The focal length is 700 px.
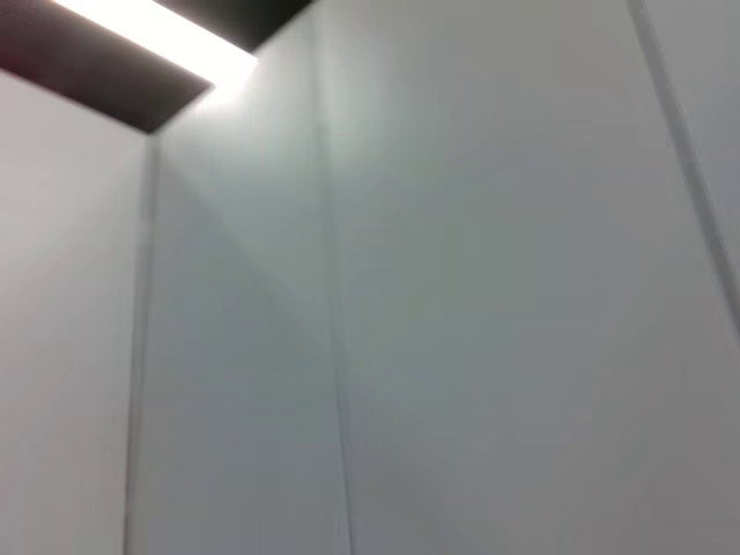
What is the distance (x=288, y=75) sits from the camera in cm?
91.8

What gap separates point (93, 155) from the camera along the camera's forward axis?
1059 millimetres

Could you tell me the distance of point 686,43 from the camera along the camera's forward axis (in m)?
0.538

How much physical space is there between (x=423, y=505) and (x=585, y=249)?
0.253 metres

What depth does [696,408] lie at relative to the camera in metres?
0.468

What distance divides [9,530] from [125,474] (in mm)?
151

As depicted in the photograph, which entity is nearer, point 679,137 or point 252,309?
point 679,137

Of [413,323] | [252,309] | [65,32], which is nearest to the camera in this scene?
[413,323]

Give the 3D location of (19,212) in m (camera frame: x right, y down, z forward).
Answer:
(-0.484, -0.090, 0.954)

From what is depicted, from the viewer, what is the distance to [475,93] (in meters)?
0.679

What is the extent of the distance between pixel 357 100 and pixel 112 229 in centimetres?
45.3

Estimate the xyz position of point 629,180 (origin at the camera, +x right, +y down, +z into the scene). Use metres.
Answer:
(0.194, -0.076, 0.545)

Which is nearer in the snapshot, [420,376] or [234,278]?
[420,376]

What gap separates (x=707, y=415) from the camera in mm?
462

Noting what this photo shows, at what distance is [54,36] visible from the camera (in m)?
2.345

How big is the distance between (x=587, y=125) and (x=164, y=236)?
675 millimetres

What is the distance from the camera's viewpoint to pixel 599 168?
22.26 inches

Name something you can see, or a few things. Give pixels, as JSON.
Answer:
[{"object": "ceiling light", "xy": [150, 42]}]
